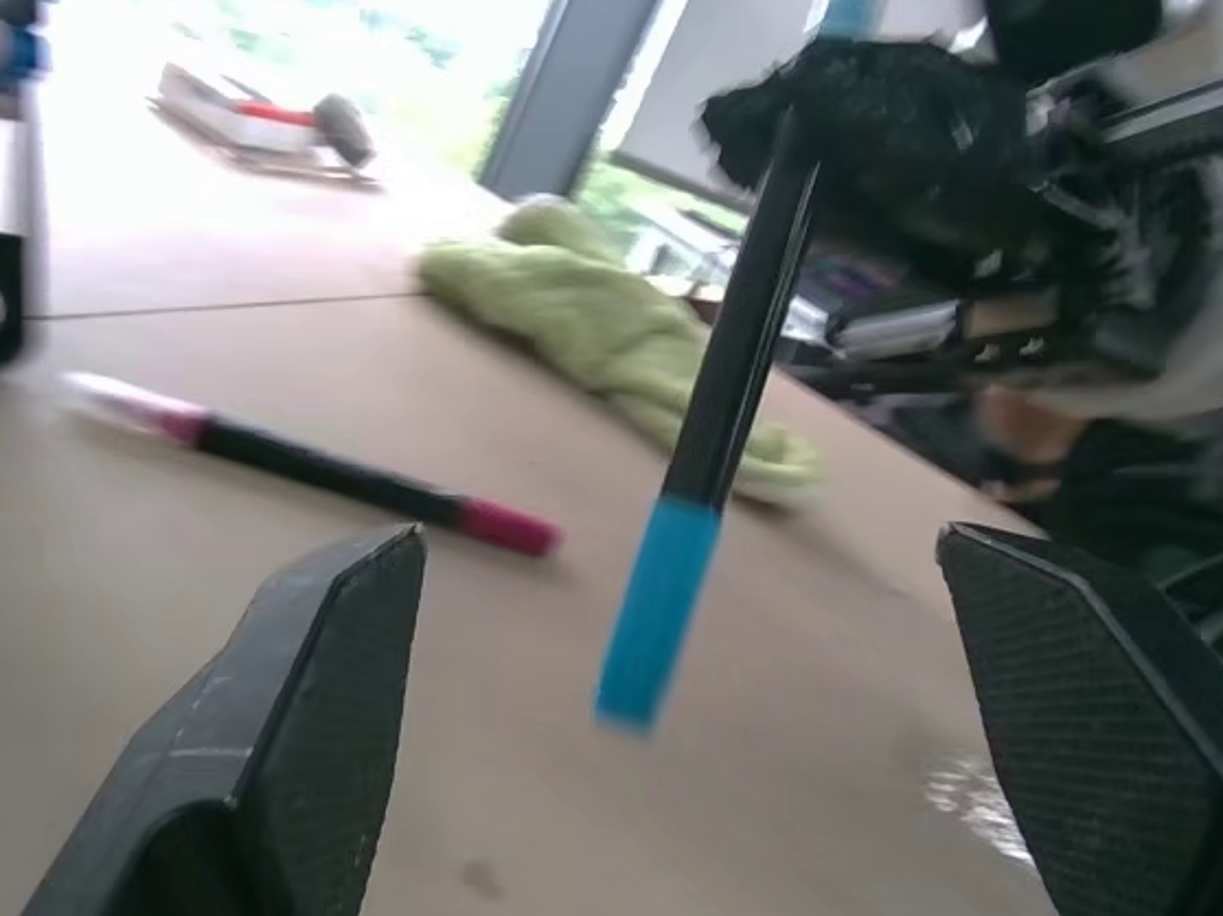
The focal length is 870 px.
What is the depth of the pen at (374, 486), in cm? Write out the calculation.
Actual span: about 14.5 cm
Edge pixels: (66, 384), (552, 546)
Apparent span = sqrt((552 - 66)^2 + (546 - 384)^2) = 512 px
Depth = focal length * actual span / apparent span = 870 * 14.5 / 512 = 24.6 cm
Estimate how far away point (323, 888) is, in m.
0.068
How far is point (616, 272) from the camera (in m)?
0.429
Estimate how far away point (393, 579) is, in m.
0.089
